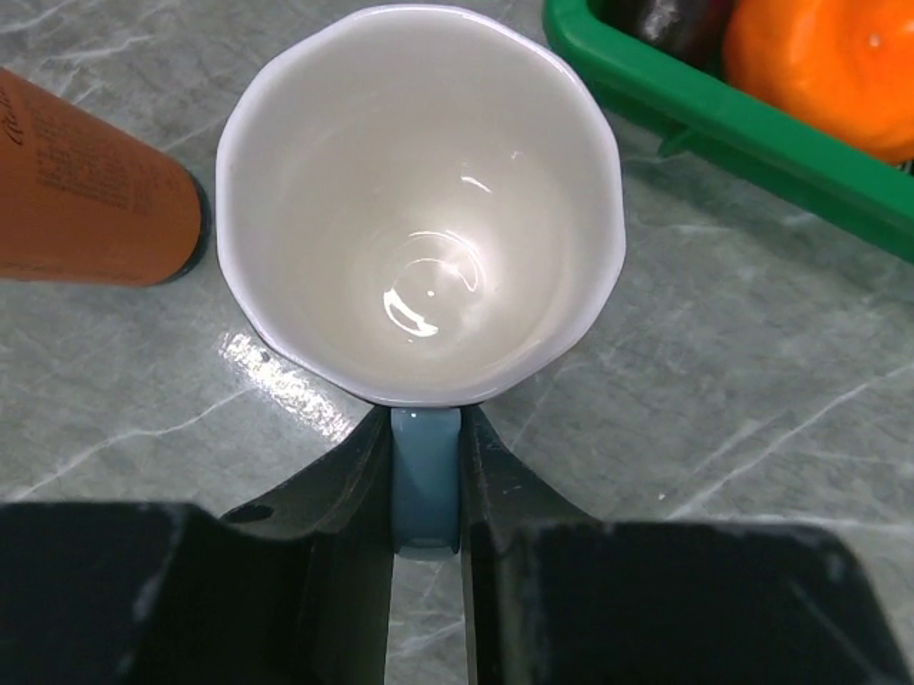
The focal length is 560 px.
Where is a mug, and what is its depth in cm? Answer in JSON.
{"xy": [420, 229], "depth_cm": 11.8}
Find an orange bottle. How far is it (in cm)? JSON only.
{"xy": [100, 207], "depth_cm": 15.9}
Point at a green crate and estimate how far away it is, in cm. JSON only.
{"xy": [700, 114], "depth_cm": 17.1}
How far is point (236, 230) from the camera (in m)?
0.10
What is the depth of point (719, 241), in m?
0.23
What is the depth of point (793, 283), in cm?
23.3
